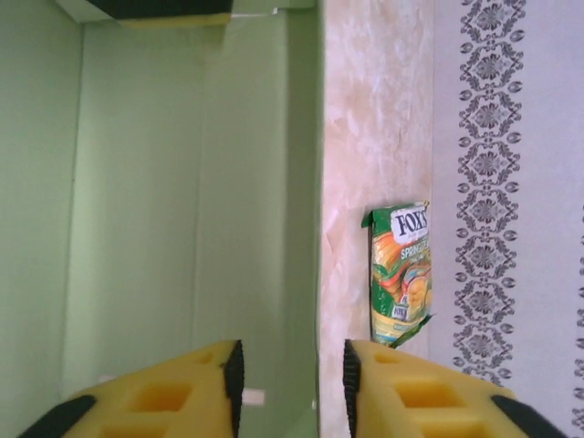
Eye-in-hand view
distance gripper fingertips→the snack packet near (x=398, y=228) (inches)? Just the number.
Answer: 11.0
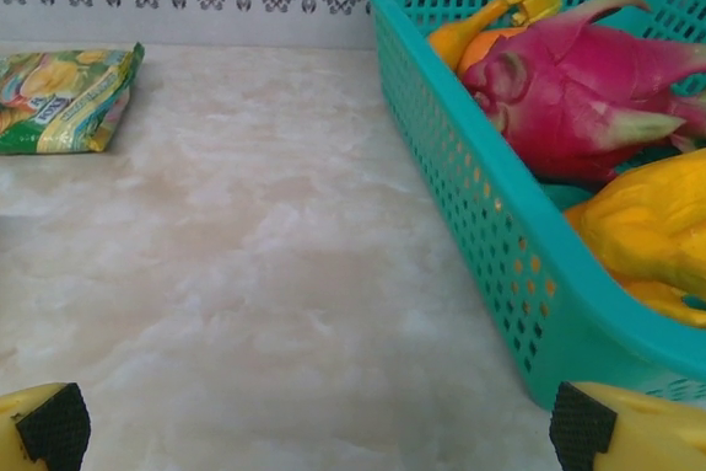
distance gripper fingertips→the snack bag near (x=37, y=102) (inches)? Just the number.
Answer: 12.8
